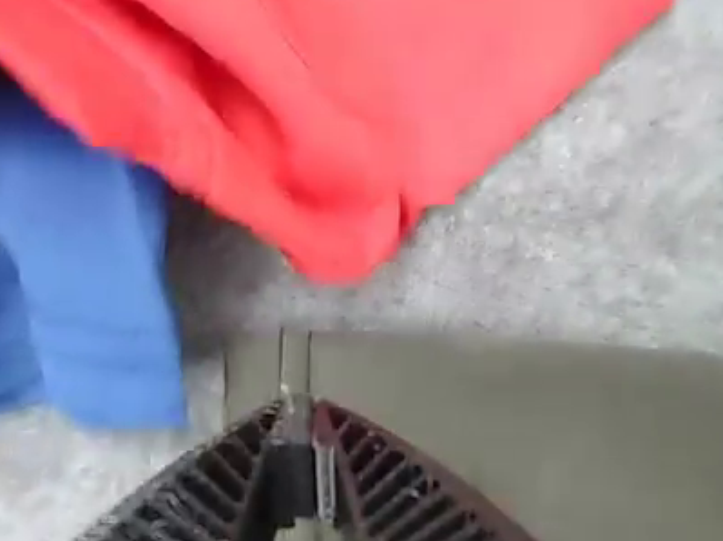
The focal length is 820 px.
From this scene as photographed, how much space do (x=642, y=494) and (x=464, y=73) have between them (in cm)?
10.6

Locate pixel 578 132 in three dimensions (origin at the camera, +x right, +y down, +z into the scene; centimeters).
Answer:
(5.0, -3.2, 19.3)

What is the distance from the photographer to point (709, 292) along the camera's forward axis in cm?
19.5

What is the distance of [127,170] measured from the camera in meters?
0.16

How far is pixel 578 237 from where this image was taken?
19.3 centimetres

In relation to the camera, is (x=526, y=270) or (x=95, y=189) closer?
(x=95, y=189)

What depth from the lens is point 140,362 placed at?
6.10 inches

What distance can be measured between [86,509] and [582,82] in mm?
150

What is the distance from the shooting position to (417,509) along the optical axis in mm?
96

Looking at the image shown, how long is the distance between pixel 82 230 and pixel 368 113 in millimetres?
68

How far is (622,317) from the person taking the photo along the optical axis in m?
0.19

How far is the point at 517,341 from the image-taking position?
0.19 m

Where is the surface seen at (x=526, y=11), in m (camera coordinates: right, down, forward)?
(0.038, -0.059, 0.190)

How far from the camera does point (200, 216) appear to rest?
0.19 meters

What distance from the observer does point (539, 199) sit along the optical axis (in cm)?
19.2

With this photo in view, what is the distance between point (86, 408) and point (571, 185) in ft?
0.38

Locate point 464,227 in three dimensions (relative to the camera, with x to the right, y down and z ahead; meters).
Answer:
(0.024, -0.010, 0.191)

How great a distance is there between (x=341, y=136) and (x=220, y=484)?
0.262 feet

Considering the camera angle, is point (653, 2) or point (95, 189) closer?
point (95, 189)

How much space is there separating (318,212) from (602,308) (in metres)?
0.07

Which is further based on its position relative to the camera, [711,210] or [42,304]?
[711,210]
